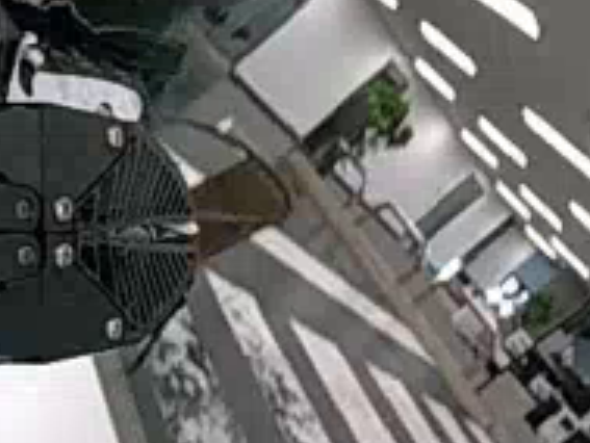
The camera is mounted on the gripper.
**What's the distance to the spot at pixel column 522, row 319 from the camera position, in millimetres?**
7638

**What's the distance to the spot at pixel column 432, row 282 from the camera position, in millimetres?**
7889

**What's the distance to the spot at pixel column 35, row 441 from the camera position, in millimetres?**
476

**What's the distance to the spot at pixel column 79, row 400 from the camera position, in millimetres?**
545

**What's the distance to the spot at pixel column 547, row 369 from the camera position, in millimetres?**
7438

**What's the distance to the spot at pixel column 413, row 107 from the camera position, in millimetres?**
8327

